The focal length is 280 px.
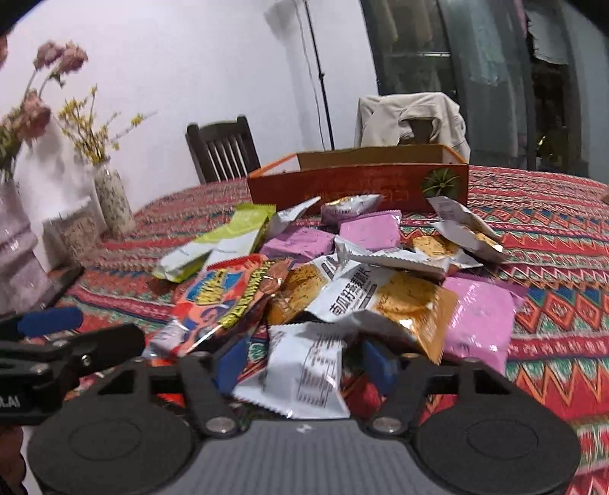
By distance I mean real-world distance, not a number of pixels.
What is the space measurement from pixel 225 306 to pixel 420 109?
1282mm

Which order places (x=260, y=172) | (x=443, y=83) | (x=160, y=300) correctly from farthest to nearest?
1. (x=443, y=83)
2. (x=260, y=172)
3. (x=160, y=300)

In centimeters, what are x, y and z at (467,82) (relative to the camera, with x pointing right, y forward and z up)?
(132.2, 162.0, 157.5)

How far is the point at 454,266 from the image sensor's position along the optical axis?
20.1cm

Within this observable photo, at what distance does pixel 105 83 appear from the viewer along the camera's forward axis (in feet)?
1.723

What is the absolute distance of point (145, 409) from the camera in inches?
2.15

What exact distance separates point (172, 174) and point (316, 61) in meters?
1.217

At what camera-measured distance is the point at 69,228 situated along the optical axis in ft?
1.462

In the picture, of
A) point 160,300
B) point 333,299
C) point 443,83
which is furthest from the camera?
point 443,83

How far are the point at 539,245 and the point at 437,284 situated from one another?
19.8 centimetres

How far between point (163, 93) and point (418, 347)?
1064 mm

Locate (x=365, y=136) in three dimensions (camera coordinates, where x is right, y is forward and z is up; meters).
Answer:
(0.280, 1.189, 0.649)

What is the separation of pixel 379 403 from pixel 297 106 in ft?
6.811

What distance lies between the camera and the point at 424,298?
15.8 centimetres

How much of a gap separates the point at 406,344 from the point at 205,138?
1067 millimetres

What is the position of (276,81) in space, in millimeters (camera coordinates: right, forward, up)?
(-182, 1486, 1231)

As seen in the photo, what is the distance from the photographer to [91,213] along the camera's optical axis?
19.70 inches

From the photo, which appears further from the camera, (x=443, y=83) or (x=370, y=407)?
(x=443, y=83)

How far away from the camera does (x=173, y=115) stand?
81.2cm

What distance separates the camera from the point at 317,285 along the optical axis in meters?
0.223

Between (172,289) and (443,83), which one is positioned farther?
(443,83)

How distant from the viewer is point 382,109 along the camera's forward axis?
43.69 inches

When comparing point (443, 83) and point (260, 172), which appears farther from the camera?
point (443, 83)
